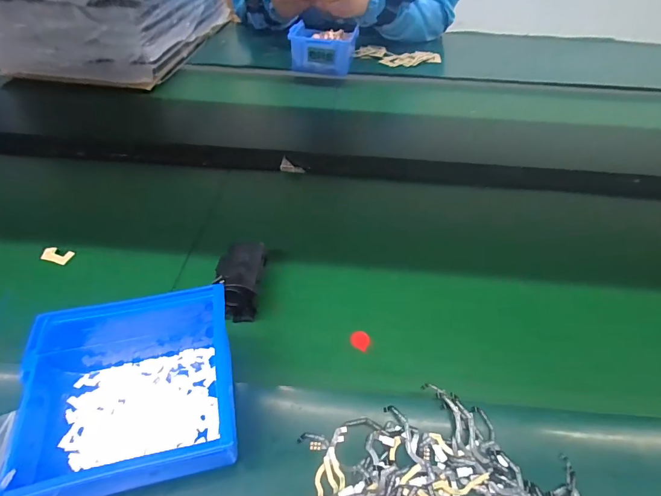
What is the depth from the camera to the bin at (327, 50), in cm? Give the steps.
Edge pixels: (287, 35), (358, 35)
Real size parallel to the image plane: about 14.4 cm
Apparent size = 358 - 287 = 71 px
Focal length: about 370 px
Depth = focal length * real size / apparent size = 370 * 14.4 / 71 = 75.0 cm
